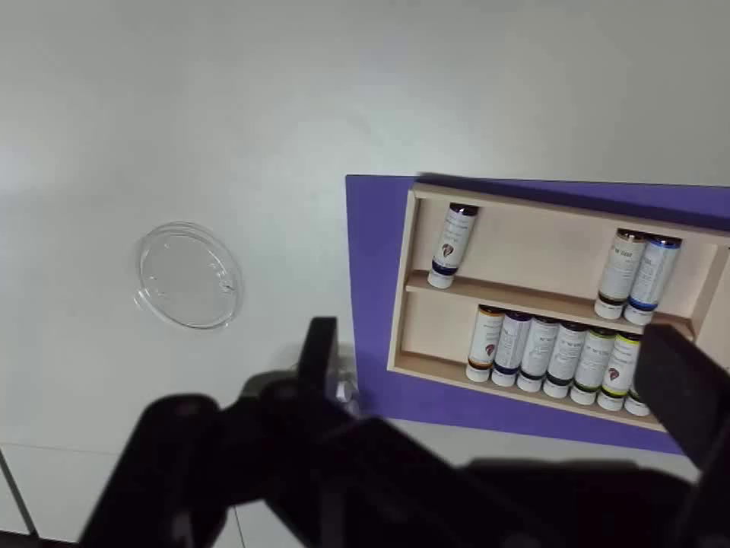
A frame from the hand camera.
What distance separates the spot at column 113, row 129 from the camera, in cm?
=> 52.6 centimetres
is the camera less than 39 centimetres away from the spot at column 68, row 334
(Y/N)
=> N
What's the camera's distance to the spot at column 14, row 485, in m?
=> 0.782 metres
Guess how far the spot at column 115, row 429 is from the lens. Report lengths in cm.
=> 69.4 centimetres
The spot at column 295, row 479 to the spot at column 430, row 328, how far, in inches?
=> 16.5 inches
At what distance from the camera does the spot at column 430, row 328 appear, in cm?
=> 52.9 centimetres
